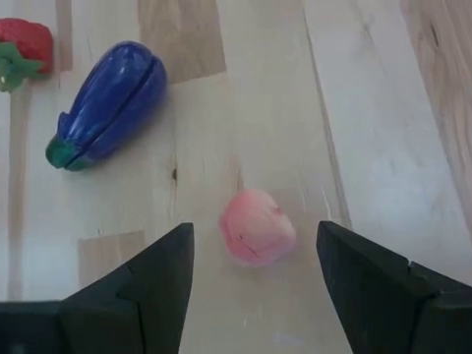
Q: Determine the axial distance between the fingertips and the purple eggplant seen at (105, 103).
A: 2.1 inches
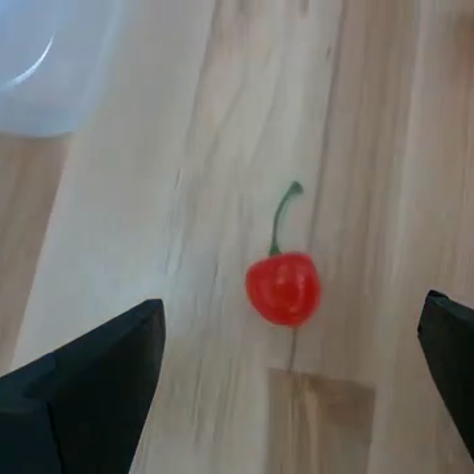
Q: Determine the axial distance between the fingertips and the green stem seen at (275, 242).
A: 2.2 inches
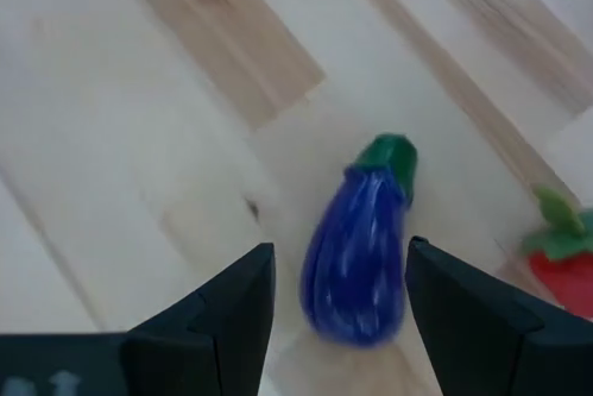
Q: Determine the axial distance between the fingertips and the eggplant seen at (358, 258).
A: 0.2 inches
